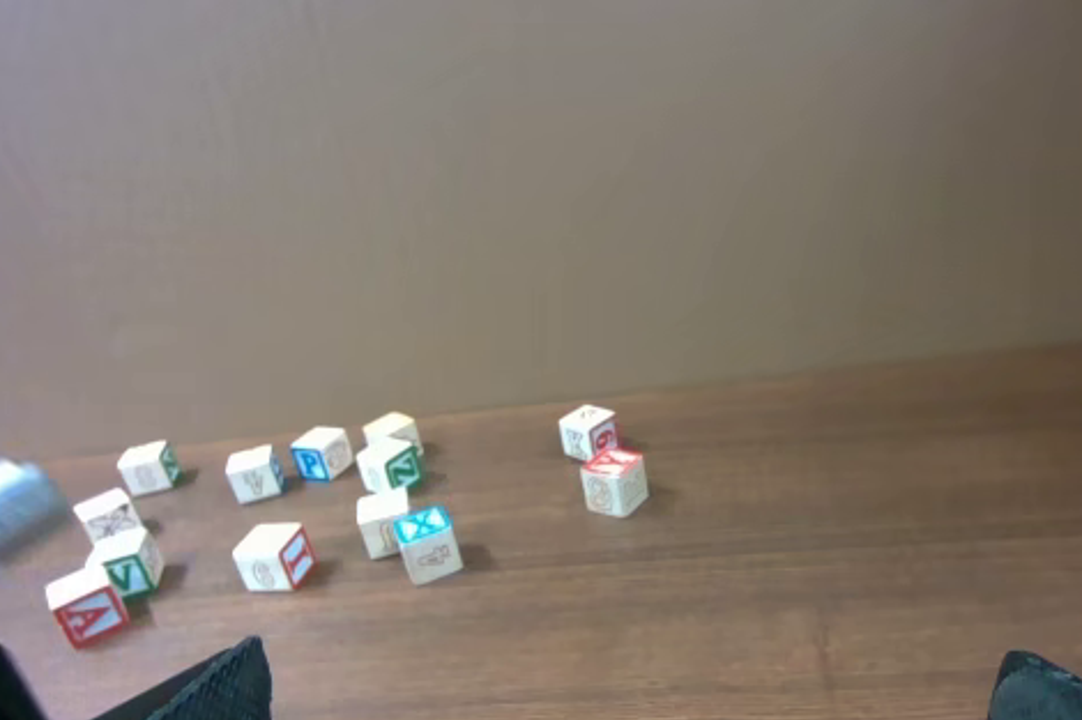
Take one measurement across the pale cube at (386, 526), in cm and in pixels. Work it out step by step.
Real size ≈ 3.7 cm
Edge pixels: (379, 495), (392, 553)
Apparent size = √((392 − 379)² + (553 − 495)²) = 59 px
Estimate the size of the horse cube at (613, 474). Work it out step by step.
Real size ≈ 4.2 cm
Edge pixels: (609, 449), (620, 515)
Apparent size = √((620 − 609)² + (515 − 449)²) = 67 px
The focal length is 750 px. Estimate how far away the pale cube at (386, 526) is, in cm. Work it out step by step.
Depth = focal length × real size ÷ apparent size = 750 × 3.7 ÷ 59 = 47.0 cm
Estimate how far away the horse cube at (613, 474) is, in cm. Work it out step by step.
Depth = focal length × real size ÷ apparent size = 750 × 4.2 ÷ 67 = 47.0 cm
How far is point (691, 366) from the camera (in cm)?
63.0
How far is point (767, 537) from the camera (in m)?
0.43
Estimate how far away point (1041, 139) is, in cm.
54.0
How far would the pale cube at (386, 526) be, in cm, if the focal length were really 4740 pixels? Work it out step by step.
Depth = focal length × real size ÷ apparent size = 4740 × 3.7 ÷ 59 = 297.3 cm
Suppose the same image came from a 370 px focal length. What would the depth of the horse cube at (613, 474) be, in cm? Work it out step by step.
Depth = focal length × real size ÷ apparent size = 370 × 4.2 ÷ 67 = 23.2 cm
